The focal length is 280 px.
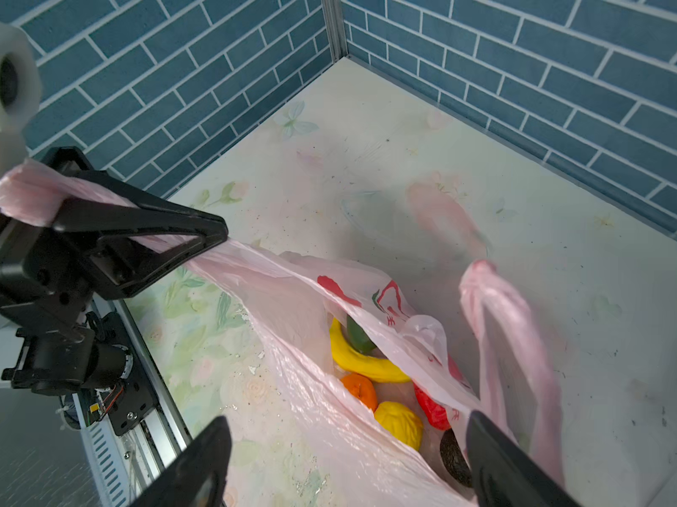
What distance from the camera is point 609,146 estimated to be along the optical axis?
0.448 meters

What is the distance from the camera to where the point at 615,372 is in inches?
14.72

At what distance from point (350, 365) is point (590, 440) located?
306mm

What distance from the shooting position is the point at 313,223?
547mm

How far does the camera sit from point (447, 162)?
0.562 meters

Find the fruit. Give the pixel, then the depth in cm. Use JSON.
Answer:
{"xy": [398, 422], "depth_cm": 33.8}

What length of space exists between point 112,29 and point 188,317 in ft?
1.497

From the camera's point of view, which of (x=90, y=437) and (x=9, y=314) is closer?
(x=9, y=314)

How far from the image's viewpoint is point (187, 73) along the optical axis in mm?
574

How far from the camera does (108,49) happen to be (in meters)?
0.477

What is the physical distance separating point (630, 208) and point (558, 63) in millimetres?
248

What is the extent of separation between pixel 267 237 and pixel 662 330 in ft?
2.018

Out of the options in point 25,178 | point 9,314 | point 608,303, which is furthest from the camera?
point 608,303

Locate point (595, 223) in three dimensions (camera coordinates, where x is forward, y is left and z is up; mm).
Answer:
(465, -419, 45)

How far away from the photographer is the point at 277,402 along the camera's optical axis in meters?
0.418

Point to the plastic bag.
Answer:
[308, 396]

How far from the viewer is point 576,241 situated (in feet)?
1.506

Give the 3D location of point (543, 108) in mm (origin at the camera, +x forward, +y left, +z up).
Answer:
(500, -354, 234)
